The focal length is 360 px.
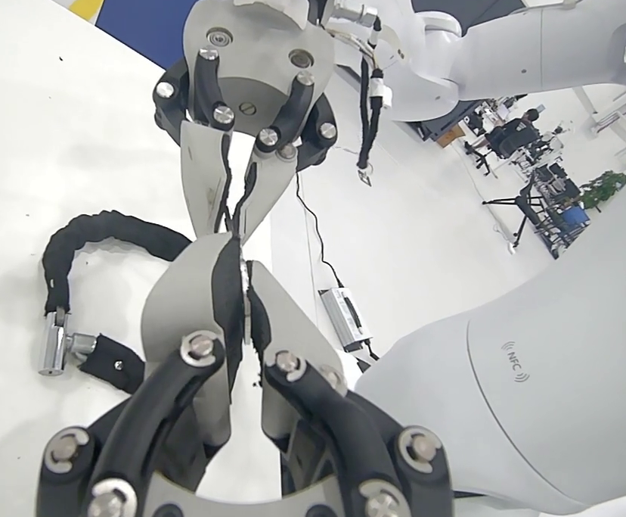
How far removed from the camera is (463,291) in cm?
280.6

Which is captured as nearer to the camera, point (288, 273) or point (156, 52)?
point (156, 52)

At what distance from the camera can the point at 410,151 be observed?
3962mm

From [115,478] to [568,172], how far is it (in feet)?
21.73

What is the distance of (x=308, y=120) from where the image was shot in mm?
171

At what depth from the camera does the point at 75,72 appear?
1.444 feet

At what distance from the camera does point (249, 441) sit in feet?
1.10

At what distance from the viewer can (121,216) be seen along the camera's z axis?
34.7cm

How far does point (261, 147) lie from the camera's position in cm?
15.1

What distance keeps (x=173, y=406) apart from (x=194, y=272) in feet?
0.14

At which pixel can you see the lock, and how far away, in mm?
(54,347), 245 mm

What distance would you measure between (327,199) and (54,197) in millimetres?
1877

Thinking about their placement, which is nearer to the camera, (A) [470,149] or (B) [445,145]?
(B) [445,145]

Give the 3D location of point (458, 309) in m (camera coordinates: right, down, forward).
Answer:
(0.955, 0.337, 2.561)

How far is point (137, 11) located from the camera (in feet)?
3.02

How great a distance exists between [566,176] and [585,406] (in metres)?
6.06

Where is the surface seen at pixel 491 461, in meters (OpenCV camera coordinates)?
(0.164, 0.187, 0.351)
